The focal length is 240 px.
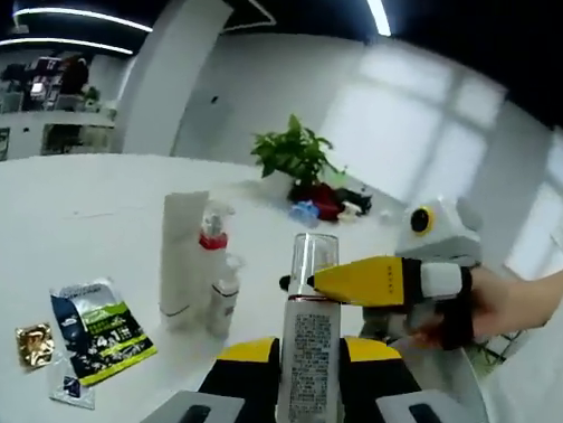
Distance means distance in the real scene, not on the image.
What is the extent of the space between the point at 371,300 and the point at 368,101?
247.3 centimetres

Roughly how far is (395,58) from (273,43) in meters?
1.581

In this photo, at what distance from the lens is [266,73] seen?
2.630 m

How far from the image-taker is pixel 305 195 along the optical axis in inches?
43.11

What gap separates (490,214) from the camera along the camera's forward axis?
1.567 metres

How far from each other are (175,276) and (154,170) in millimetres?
759

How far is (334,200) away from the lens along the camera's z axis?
113.5cm

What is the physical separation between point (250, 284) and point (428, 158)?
2131 millimetres

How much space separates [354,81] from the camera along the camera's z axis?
2164 millimetres

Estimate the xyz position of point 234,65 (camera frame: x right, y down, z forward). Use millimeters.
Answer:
(-706, -2074, 2850)

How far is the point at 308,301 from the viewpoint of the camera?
0.348 ft

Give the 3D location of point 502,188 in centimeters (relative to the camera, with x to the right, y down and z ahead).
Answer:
(205.0, -29.7, 149.6)

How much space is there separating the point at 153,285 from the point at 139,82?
2.672 m

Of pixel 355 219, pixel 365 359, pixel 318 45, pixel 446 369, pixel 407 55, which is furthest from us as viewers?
pixel 318 45

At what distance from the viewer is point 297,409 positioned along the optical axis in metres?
0.073

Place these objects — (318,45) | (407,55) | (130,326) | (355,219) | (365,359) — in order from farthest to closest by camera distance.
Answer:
1. (318,45)
2. (407,55)
3. (355,219)
4. (130,326)
5. (365,359)

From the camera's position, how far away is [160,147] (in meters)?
2.697

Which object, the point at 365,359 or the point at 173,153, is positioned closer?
the point at 365,359

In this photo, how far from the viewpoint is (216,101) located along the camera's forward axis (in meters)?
2.984

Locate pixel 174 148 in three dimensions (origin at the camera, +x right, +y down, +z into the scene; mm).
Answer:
(-1696, -1028, 3402)

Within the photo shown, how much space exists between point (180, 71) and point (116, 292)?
282.4cm

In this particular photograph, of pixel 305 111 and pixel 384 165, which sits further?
pixel 305 111

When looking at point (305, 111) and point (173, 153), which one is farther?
point (173, 153)
